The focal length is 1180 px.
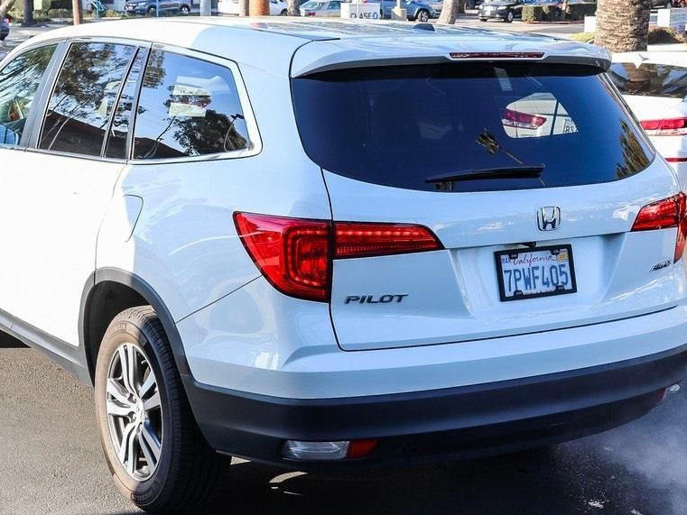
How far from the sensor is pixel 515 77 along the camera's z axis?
4.34m

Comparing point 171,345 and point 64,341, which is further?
point 64,341

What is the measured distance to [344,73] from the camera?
13.2ft

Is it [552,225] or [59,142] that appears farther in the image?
[59,142]

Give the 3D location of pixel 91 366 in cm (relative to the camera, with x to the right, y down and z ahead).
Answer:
(-104, 45, 483)

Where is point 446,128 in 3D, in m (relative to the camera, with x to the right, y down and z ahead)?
(0.35, -0.45, 4.07)

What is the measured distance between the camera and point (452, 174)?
397 centimetres

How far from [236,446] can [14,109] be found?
244cm

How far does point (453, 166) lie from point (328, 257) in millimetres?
592

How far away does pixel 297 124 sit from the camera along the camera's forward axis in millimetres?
3892

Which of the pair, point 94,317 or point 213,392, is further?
point 94,317

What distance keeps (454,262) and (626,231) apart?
0.78 meters

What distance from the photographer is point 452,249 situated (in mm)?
3880

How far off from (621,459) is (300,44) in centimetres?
241

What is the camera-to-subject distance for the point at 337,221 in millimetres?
3719

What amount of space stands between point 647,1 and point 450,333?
44.7ft

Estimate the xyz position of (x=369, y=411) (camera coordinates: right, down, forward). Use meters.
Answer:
(0.08, 0.49, 3.77)

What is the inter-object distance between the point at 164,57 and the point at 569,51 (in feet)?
5.12

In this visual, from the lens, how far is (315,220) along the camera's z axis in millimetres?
3711

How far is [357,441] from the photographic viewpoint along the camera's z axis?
3817mm

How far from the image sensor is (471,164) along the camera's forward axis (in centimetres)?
403
